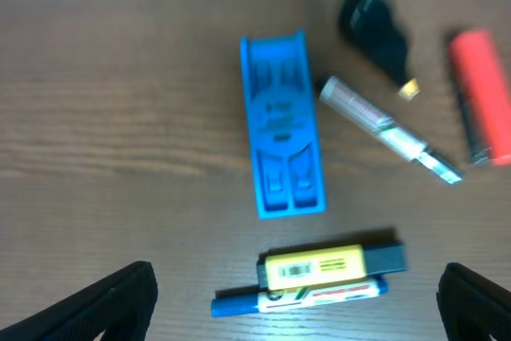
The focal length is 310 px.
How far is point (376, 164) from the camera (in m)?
0.26
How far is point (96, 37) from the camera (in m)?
0.27
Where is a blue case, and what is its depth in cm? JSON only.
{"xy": [276, 79], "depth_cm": 24.9}
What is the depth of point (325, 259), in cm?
23.7
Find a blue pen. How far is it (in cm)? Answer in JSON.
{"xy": [283, 299], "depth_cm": 23.8}
